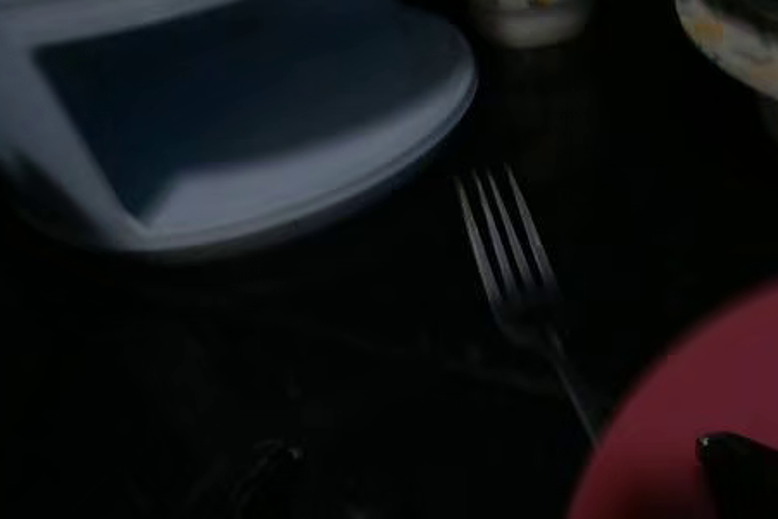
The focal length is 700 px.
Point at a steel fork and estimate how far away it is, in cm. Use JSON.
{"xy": [509, 254], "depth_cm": 25.0}
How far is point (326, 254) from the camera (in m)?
0.269
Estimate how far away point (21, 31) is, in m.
0.208
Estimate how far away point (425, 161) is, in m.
0.298
